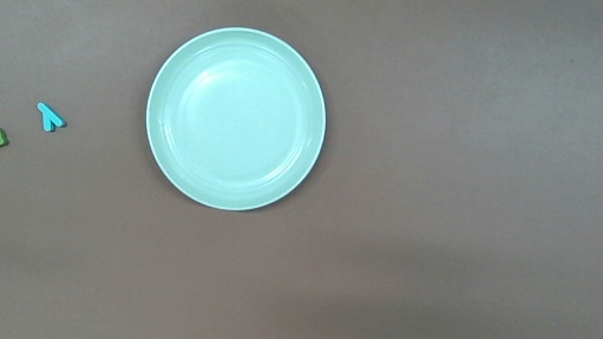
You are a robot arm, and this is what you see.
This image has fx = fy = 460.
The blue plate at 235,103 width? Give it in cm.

19.9 centimeters

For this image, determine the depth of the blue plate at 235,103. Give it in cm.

52.0 centimeters

